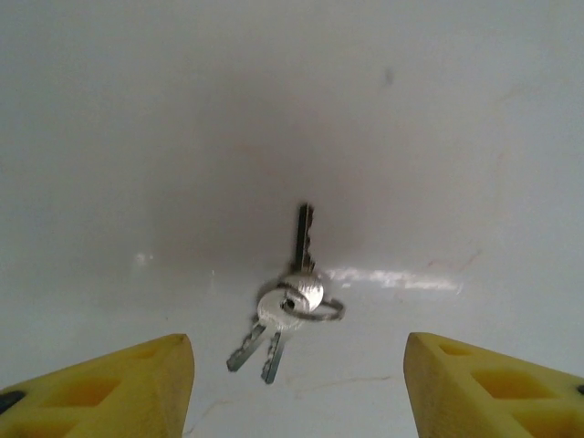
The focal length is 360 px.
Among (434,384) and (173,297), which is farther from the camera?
(173,297)

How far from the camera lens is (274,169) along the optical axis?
11.8cm

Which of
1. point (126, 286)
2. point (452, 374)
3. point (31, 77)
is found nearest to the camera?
point (452, 374)

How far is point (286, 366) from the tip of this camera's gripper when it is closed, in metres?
0.051

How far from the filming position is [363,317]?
137mm

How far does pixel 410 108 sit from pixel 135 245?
0.102m

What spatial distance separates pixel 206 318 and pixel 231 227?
0.035m

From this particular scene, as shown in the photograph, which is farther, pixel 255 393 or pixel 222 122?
pixel 255 393

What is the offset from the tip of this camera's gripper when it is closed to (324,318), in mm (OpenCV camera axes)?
(10, 2, 39)

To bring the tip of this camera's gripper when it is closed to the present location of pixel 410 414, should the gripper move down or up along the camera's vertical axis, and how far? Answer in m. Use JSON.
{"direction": "down", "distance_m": 0.050}

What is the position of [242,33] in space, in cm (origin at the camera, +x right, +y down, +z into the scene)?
(-1.5, -5.5, 10.6)

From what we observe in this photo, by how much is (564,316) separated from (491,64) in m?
0.110

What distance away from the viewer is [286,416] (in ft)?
0.478

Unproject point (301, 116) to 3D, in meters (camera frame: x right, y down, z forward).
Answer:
(0.003, -0.033, 0.114)

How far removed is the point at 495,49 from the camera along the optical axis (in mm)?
116

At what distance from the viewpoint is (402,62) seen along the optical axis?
11.4 cm

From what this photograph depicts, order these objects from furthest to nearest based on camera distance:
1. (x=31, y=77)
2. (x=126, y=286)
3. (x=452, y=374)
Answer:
1. (x=126, y=286)
2. (x=31, y=77)
3. (x=452, y=374)

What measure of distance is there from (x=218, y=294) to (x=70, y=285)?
49mm

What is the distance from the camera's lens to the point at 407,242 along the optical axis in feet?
0.430

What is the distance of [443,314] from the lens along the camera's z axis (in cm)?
14.2

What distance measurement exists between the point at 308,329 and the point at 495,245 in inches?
3.09

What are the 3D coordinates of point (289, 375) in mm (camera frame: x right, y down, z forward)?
(-1, 62, 140)

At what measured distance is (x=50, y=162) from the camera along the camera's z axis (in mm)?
109

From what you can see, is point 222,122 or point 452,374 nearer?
point 452,374

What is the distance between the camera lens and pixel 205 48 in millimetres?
106

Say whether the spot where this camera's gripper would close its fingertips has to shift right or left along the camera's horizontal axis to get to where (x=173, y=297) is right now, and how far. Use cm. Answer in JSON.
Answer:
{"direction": "left", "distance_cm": 4.3}
